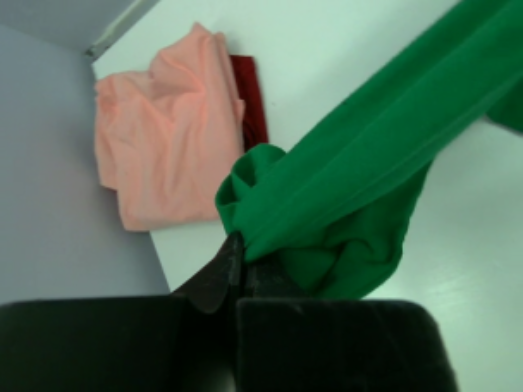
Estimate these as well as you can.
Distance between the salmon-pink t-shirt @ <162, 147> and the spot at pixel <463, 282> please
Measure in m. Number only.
0.401
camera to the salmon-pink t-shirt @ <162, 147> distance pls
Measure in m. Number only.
0.443
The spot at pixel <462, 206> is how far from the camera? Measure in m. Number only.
0.331
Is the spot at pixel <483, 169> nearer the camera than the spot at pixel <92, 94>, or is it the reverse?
spot at pixel <483, 169>
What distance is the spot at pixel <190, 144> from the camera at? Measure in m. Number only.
0.415
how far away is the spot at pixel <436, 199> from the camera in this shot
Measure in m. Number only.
0.341
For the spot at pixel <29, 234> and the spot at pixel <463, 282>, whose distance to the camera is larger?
spot at pixel <29, 234>
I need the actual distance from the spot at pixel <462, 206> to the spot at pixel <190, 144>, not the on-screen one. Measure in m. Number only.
0.324
